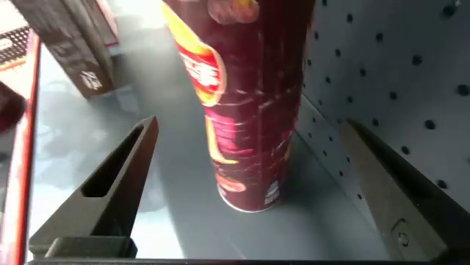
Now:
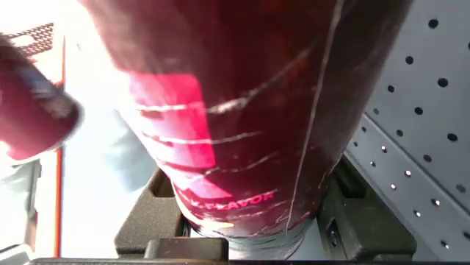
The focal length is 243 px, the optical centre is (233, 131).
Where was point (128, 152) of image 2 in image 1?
[97, 145]
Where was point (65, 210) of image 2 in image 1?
[32, 202]
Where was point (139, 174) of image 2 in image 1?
hidden
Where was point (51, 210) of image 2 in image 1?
[17, 202]
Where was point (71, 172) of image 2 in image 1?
[40, 166]
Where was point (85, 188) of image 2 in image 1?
[53, 181]
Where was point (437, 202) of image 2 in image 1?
hidden
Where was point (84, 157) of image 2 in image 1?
[54, 151]
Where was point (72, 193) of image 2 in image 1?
[39, 186]
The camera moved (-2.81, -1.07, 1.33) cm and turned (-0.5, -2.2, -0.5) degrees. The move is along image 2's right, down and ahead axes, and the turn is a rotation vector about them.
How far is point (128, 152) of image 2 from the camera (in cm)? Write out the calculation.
In image 1: (97, 145)
Lens distortion: small
Corrected for the turn = (97, 145) rotated by (0.5, 2.2, 0.5) degrees = (109, 141)
Disparity in x = 109 - 128 = -19 px
Pixels from centre = 109 - 233 = -124 px
Depth = (focal length · move right - pixels from centre · move ahead) / disparity = (243 · (-2.81) - (-124) · 1.33) / (-19) = (-682.83 - (-164.92)) / (-19) = -517.91 / (-19) = 27.3 cm
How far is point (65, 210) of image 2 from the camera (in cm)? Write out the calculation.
In image 1: (32, 202)
Lens distortion: small
Corrected for the turn = (32, 202) rotated by (0.5, 2.2, 0.5) degrees = (47, 196)
Disparity in x = 47 - 65 = -18 px
Pixels from centre = 47 - 233 = -186 px
Depth = (focal length · move right - pixels from centre · move ahead) / disparity = (243 · (-2.81) - (-186) · 1.33) / (-18) = (-682.83 - (-247.38)) / (-18) = -435.45 / (-18) = 24.2 cm
